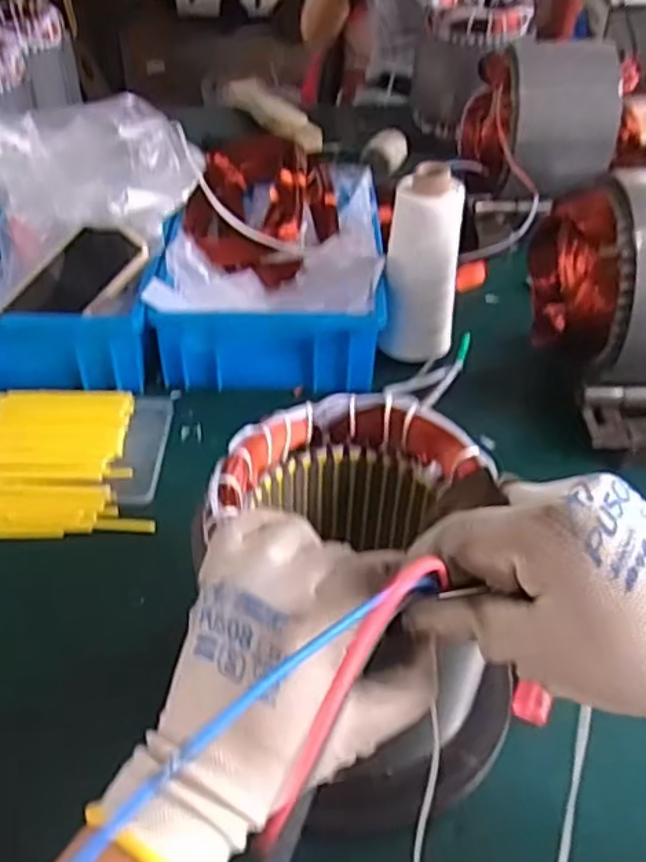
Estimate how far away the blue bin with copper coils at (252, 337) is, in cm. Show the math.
Edges: (147, 306), (386, 305)
Actual span ≈ 23.3 cm
Span in pixels = √((386 - 147)² + (306 - 305)²) = 239 px
Focal length ≈ 780 px
Distance = focal length × actual span / span in pixels = 780 × 23.3 / 239 = 76.0 cm
